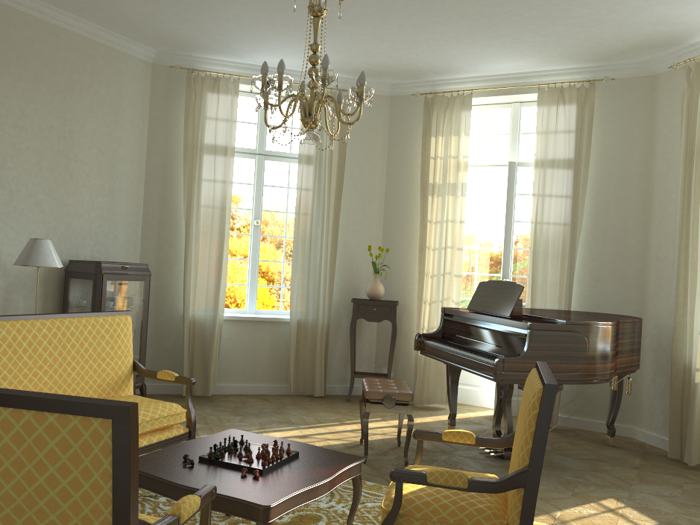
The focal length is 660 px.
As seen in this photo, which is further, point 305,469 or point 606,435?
point 606,435

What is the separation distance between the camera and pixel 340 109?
12.0 feet

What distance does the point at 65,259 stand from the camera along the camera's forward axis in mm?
6137

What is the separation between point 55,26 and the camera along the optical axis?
5.93 m

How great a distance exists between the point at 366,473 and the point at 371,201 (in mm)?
3671

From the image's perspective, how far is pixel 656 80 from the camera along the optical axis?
6379mm

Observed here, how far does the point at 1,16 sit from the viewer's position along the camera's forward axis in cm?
547

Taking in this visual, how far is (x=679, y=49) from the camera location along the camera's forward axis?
19.6 feet

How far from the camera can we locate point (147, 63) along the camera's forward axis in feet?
22.7

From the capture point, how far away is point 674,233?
6045 mm

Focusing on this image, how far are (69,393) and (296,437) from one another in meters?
2.19

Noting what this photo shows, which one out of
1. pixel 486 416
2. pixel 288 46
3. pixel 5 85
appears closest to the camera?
pixel 5 85

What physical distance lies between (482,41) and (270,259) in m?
3.33

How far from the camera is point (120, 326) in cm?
432

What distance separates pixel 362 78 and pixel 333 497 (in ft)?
8.43

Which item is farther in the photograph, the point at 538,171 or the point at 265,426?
the point at 538,171

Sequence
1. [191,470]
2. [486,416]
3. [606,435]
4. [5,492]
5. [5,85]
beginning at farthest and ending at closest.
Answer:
[486,416] > [606,435] > [5,85] > [191,470] > [5,492]

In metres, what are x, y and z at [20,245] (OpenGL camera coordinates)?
(-2.87, 0.15, -5.73)

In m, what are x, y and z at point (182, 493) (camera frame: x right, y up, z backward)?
(-0.73, -1.00, -2.86)

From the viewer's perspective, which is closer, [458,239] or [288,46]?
[288,46]

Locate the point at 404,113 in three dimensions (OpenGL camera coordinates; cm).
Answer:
(63, 172, -764)

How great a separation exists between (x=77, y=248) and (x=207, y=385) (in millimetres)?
1906

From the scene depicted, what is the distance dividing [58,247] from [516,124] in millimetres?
4891
